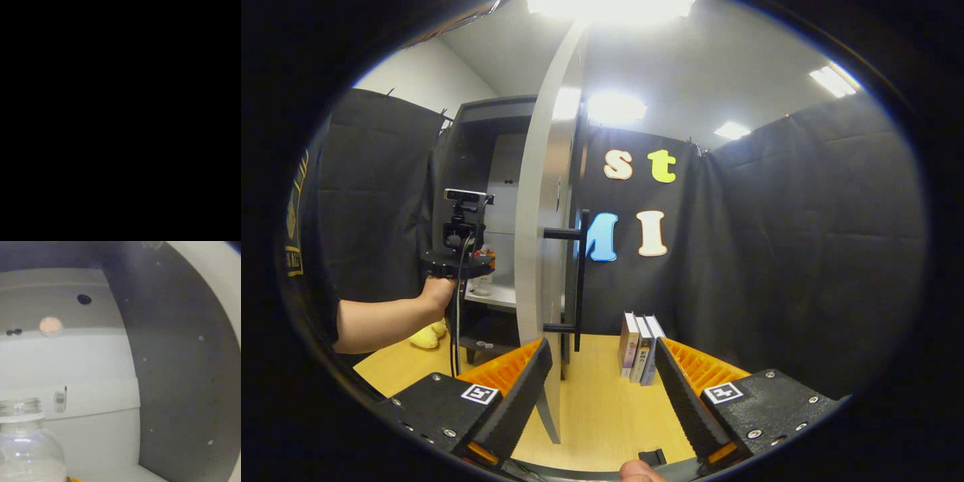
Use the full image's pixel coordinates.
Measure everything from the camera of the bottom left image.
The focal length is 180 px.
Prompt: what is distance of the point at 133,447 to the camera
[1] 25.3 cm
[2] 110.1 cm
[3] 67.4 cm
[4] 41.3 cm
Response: [4] 41.3 cm

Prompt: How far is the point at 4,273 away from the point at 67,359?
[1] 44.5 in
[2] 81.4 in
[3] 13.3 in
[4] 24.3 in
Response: [3] 13.3 in

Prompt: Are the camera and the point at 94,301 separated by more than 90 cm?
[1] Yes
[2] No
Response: [2] No

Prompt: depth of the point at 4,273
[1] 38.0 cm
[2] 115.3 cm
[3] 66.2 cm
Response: [1] 38.0 cm

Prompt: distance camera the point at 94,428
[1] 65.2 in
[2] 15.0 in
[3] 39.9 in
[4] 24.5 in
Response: [2] 15.0 in

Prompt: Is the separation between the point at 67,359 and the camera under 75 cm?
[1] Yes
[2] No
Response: [1] Yes

